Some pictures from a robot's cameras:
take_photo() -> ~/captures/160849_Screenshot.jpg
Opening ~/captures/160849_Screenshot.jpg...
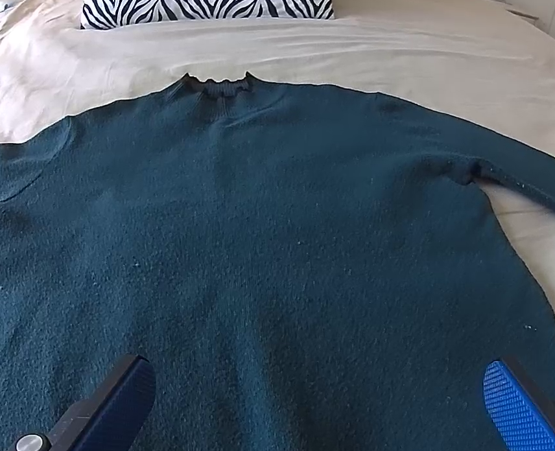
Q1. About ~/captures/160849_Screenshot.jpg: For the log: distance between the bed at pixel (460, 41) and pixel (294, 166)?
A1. Approximately 61.9 cm

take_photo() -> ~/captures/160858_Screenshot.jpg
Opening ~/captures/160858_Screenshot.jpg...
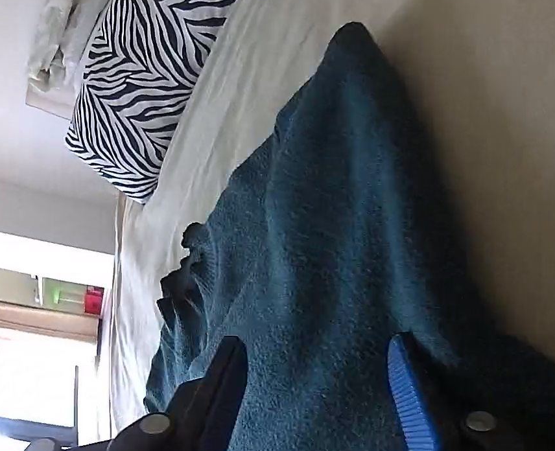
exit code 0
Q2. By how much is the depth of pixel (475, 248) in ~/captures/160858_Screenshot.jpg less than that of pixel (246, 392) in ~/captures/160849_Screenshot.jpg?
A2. 9.6 cm

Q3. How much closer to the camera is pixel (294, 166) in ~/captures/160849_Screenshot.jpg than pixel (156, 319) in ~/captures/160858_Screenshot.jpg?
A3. 10.7 cm

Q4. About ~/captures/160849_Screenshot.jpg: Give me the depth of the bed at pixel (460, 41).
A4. Approximately 73.0 cm

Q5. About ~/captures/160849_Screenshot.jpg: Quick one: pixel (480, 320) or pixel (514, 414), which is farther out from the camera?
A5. Pixel (480, 320)

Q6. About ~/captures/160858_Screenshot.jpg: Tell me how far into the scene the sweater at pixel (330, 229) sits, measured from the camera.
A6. Approximately 15.3 cm

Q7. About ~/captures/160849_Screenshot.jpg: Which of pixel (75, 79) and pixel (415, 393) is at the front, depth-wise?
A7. Pixel (415, 393)

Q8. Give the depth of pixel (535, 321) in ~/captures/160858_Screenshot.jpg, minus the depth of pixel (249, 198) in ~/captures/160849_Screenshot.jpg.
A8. -24.5 cm

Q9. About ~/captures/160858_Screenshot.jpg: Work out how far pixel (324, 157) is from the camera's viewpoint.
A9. Approximately 16.4 cm

